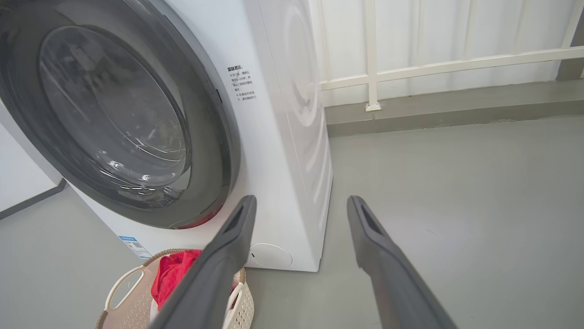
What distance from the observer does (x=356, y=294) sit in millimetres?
513

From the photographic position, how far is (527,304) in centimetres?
40.9

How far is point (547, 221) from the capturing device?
0.552m

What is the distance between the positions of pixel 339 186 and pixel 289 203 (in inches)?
18.65

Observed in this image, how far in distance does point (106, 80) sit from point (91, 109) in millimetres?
94

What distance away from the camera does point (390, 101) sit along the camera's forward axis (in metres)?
1.293

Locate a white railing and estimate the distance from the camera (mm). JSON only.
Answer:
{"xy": [444, 67], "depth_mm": 1081}

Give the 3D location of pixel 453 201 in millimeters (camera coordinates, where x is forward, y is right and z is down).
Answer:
(686, 496, 114)

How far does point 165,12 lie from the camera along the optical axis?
0.953 feet

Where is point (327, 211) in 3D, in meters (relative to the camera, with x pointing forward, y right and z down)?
(0.721, 0.111, 0.152)

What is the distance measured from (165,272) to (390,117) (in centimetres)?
108.9

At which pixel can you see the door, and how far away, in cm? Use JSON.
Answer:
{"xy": [214, 138], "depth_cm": 34.5}

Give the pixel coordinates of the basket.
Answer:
(121, 296)

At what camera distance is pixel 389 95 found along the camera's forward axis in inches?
51.66

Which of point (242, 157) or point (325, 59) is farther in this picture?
point (325, 59)

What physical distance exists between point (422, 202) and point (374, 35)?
0.790 m

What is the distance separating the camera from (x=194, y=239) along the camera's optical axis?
0.580 meters

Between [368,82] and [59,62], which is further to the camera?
[368,82]

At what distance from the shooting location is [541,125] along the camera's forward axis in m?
0.914

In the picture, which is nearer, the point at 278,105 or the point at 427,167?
the point at 278,105
